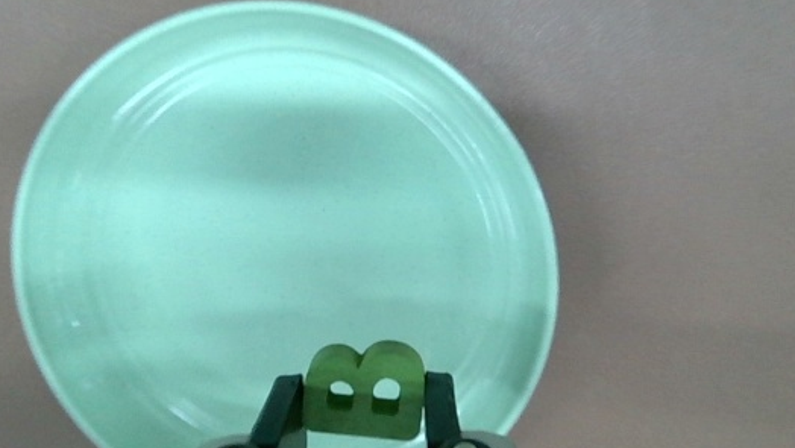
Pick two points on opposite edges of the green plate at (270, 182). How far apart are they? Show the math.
True size: about 19.4 cm
Edge pixels: (13, 265), (540, 194)
Size in pixels = sqrt((540 - 13)^2 + (265 - 194)^2) = 532 px
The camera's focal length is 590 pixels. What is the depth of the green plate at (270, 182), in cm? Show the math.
Distance from the camera = focal length * true size / size in pixels = 590 * 19.4 / 532 = 21.5 cm
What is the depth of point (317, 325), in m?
0.24
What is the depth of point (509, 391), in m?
0.22
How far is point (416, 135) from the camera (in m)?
0.22
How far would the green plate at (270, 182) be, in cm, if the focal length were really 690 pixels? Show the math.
Distance from the camera = focal length * true size / size in pixels = 690 * 19.4 / 532 = 25.2 cm
